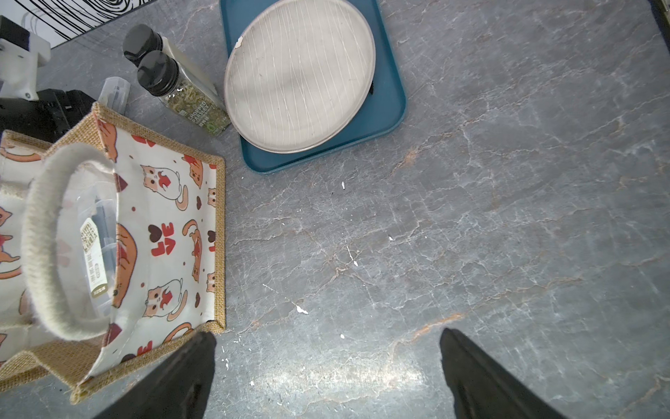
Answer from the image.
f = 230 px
- my fingertips and the canvas bag at (168, 300): how far apart?
- That's about 20.4 centimeters.
- my fingertips and the blue tray at (378, 118): how far apart?
- That's about 25.3 centimeters.
